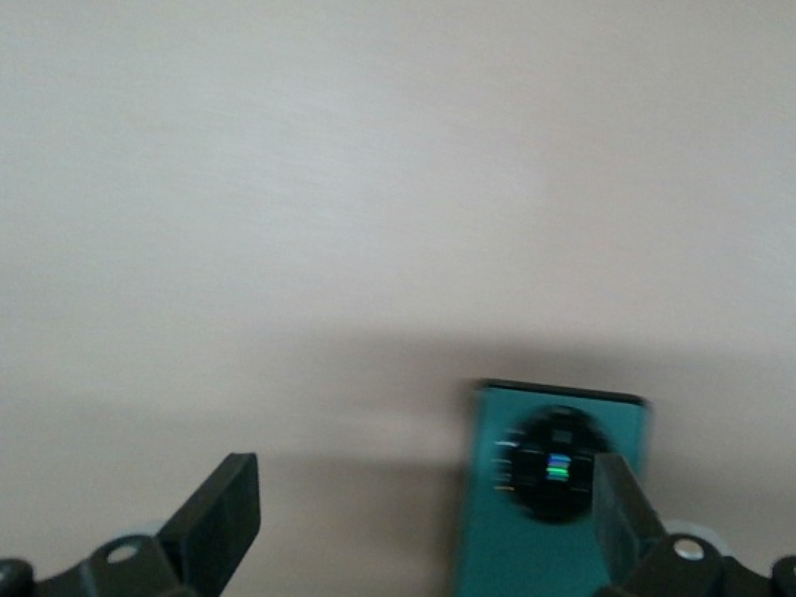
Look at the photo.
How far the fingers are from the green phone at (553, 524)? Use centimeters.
roughly 6 centimetres
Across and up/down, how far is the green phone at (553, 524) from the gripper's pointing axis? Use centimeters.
right 4 centimetres; down 4 centimetres
